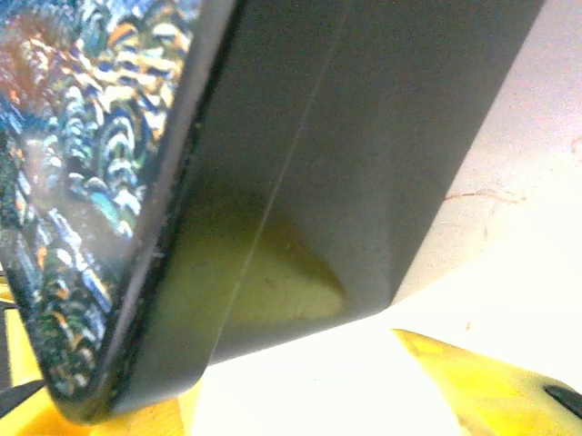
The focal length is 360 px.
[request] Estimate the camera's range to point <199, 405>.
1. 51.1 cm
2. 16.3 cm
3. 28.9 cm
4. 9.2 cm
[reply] 2
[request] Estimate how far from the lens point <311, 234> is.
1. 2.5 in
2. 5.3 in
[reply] 1
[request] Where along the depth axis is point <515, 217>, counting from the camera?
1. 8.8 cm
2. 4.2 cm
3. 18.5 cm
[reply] 1
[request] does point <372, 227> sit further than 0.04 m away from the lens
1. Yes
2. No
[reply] 1
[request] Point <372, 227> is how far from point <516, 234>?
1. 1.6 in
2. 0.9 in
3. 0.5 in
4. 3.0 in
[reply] 1
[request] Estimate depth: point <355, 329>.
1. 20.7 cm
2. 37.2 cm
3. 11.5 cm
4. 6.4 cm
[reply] 3
